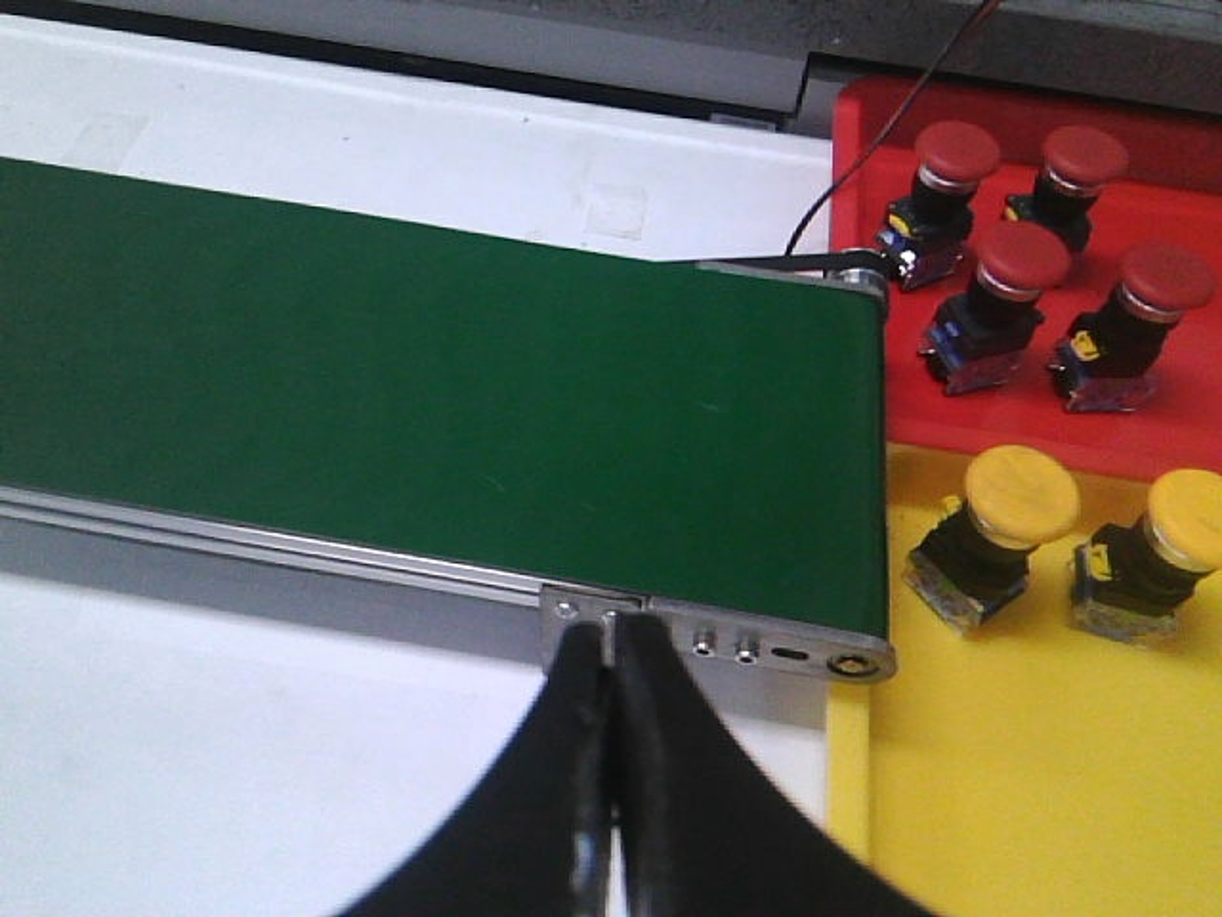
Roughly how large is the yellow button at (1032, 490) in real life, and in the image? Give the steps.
True span: about 3.6 cm
Opposite edges: (972, 510), (1070, 478)
Span in pixels = sqrt((1070 - 972)^2 + (510 - 478)^2) = 103 px
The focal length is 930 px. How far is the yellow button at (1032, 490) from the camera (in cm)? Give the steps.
Distance from the camera = focal length * true span / span in pixels = 930 * 3.6 / 103 = 32.5 cm
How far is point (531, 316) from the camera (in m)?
0.36
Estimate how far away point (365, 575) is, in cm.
30.9
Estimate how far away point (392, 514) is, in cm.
30.9
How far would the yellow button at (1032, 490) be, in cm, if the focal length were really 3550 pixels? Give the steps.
Distance from the camera = focal length * true span / span in pixels = 3550 * 3.6 / 103 = 124.1 cm
